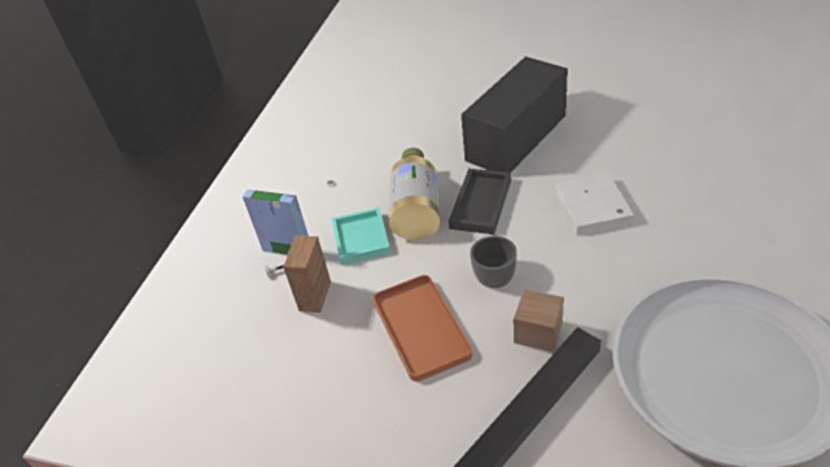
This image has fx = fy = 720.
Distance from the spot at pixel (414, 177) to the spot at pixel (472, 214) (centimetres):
8.8 cm
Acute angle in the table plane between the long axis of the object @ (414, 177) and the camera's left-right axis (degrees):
89 degrees
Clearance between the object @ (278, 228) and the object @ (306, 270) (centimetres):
3.7 cm
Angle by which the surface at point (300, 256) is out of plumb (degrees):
90 degrees
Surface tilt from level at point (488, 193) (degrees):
0 degrees
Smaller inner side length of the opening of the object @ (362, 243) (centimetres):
5.3 cm
